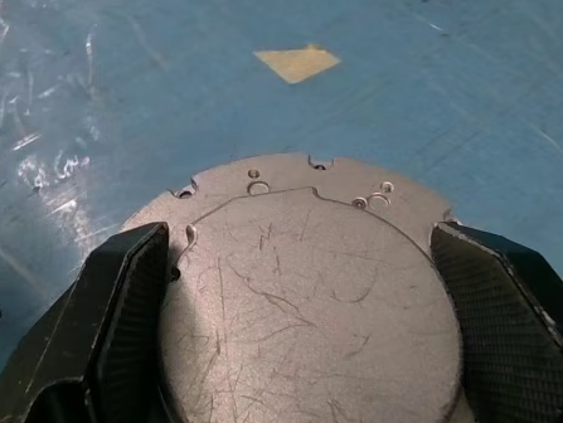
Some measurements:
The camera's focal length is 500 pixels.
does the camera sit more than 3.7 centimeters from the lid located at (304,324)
Yes
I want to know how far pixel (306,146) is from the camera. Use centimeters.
Around 18.0 centimeters
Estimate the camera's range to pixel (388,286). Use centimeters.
Around 9.1 centimeters
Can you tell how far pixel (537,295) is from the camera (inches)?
Around 2.9 inches
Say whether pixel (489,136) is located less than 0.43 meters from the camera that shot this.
Yes
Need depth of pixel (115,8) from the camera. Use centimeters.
Around 24.0 centimeters
